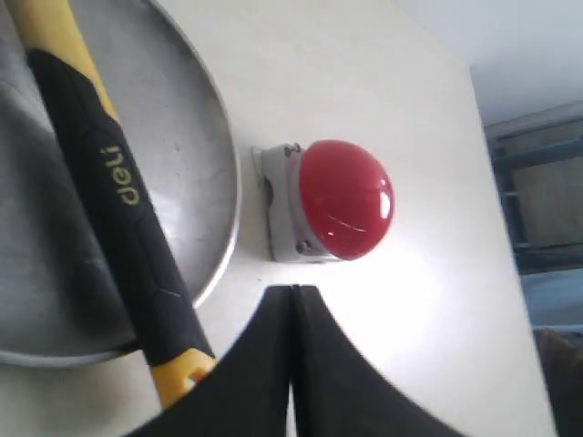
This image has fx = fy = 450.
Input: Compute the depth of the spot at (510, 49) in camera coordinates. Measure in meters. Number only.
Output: 0.852
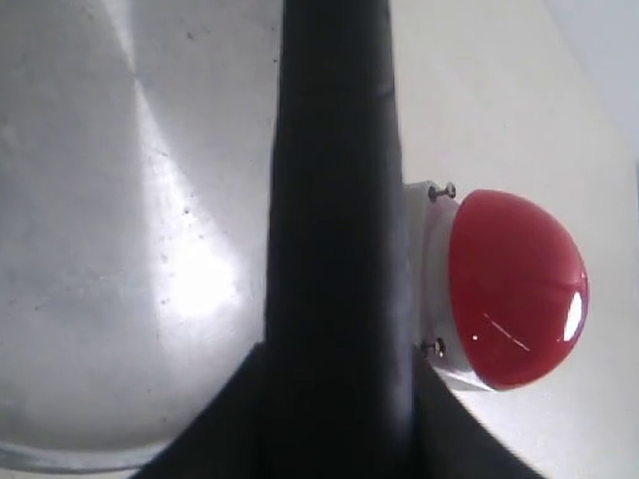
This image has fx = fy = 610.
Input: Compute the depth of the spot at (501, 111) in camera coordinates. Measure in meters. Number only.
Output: 0.426
